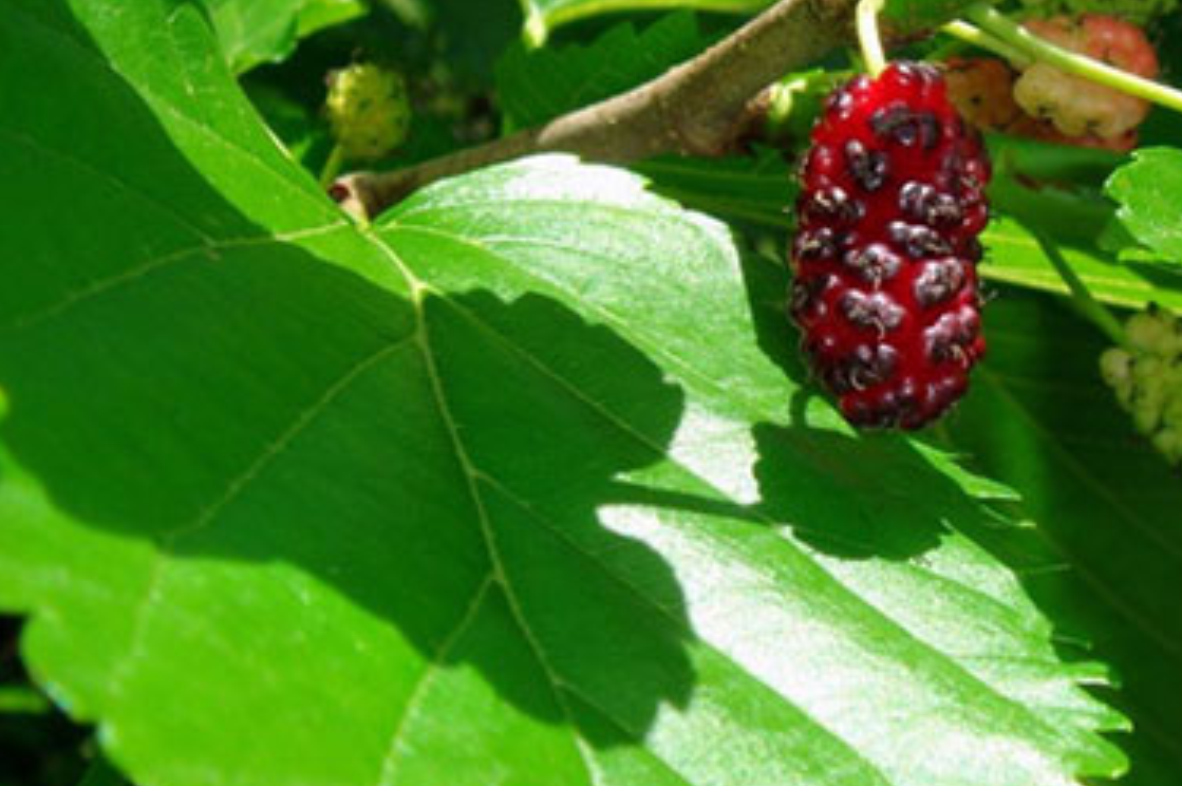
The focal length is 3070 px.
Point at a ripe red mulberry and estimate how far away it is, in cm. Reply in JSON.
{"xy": [892, 248], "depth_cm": 20.9}
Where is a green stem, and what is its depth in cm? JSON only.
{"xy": [1101, 68], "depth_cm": 22.0}
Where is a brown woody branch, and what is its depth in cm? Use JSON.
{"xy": [673, 96], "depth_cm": 23.7}
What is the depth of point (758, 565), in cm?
20.3
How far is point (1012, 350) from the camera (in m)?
0.301
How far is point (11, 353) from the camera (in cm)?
17.9
